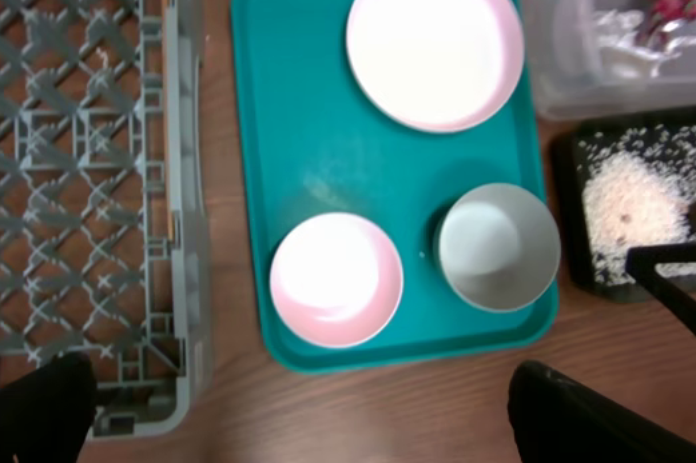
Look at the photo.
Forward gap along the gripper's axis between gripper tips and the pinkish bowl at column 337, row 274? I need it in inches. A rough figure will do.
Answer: About 12 in
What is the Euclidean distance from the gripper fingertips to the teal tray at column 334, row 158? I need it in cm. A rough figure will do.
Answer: About 36 cm
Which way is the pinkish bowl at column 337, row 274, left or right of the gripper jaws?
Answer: Right
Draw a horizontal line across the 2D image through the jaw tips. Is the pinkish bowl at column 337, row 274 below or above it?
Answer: Above
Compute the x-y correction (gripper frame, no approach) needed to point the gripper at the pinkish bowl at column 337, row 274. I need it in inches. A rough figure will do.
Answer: 1 in right and 6 in down
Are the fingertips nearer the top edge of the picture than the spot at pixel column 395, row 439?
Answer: Yes
